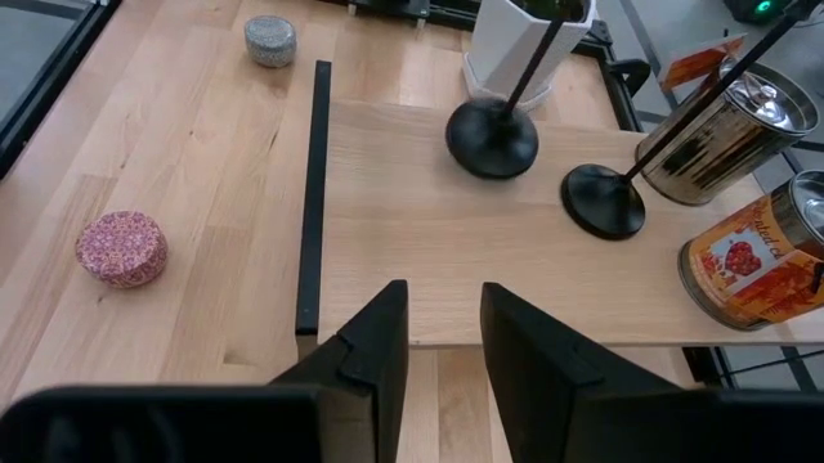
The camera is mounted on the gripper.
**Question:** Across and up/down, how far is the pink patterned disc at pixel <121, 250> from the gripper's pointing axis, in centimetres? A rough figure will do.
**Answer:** Left: 25 centimetres and down: 8 centimetres.

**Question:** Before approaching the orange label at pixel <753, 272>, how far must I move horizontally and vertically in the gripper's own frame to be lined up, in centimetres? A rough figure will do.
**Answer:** Right: 20 centimetres and down: 6 centimetres.

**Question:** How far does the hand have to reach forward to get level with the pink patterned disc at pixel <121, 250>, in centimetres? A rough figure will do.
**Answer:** 21 centimetres.

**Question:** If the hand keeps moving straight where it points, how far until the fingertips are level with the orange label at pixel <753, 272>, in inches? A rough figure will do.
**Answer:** 5 inches.

